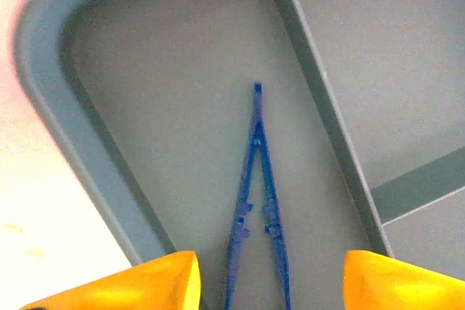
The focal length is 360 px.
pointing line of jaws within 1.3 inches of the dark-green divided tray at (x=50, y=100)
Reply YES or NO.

NO

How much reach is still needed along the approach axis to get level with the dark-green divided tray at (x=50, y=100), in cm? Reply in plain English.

The axial distance from the jaws to the dark-green divided tray at (x=50, y=100) is 2.2 centimeters.

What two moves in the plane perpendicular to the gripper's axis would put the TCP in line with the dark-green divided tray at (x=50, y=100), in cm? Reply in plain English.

To center the dark-green divided tray at (x=50, y=100) on the tool axis, the gripper moves 6.0 centimeters left and 3.9 centimeters up.

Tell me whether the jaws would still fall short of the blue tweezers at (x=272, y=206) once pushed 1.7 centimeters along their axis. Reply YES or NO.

YES

